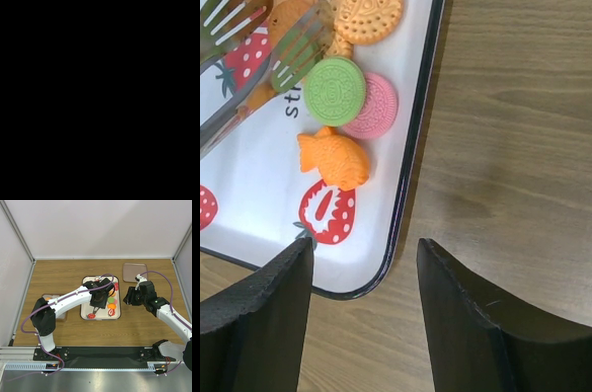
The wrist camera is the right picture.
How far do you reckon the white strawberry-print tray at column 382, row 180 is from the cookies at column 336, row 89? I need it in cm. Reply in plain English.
The distance of the white strawberry-print tray at column 382, row 180 from the cookies at column 336, row 89 is about 6.8 centimeters.
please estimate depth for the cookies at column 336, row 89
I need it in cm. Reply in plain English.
The estimated depth of the cookies at column 336, row 89 from the camera is 26.1 centimeters.
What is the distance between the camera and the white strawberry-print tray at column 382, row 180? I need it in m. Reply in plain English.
The white strawberry-print tray at column 382, row 180 is at a depth of 0.272 meters.
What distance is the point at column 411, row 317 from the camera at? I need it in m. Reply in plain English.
Relative to the camera, the point at column 411, row 317 sits at a depth of 0.279 meters.
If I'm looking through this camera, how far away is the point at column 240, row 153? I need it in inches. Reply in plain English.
The estimated depth of the point at column 240, row 153 from the camera is 12.4 inches.
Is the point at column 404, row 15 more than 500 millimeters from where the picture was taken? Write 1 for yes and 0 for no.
0
